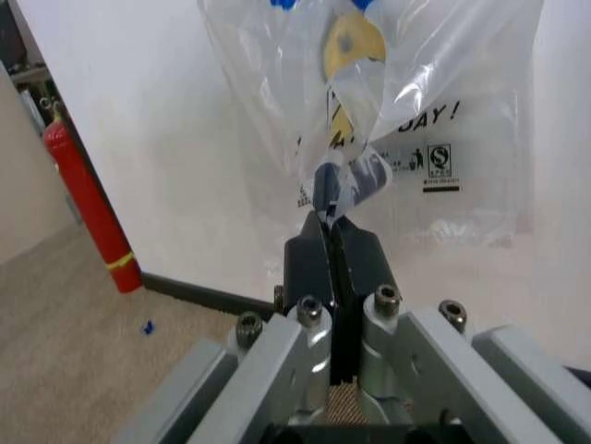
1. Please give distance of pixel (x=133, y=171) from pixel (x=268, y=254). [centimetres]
Estimated: 40.4 cm.
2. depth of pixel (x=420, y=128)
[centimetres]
Roughly 36.4 cm from the viewpoint.
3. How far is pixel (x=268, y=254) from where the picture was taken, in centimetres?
Around 61.5 cm.
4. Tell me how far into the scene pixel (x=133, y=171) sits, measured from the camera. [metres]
The camera is 0.755 m from pixel (x=133, y=171).
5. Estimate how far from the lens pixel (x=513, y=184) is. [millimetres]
Depth: 350 mm.
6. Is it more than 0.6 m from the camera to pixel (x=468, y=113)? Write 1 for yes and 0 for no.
0
